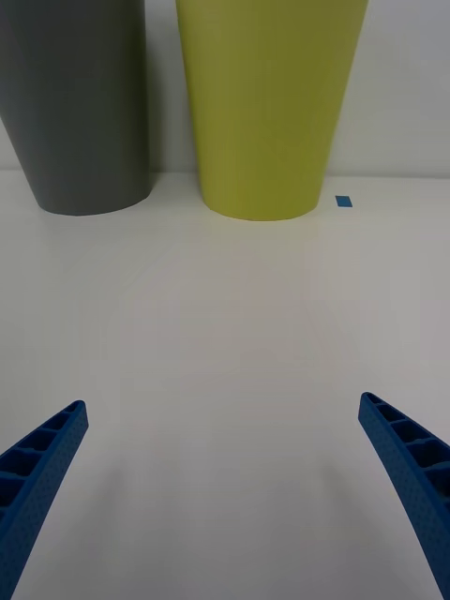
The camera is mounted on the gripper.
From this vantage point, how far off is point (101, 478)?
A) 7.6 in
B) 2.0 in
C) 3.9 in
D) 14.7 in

A) 7.6 in

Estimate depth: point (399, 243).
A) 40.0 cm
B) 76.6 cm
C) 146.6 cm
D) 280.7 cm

A) 40.0 cm

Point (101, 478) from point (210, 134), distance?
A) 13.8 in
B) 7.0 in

A) 13.8 in

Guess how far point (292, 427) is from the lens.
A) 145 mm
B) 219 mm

B) 219 mm

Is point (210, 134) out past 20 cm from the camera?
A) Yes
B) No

A) Yes

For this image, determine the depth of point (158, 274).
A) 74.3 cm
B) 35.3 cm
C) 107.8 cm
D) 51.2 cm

B) 35.3 cm

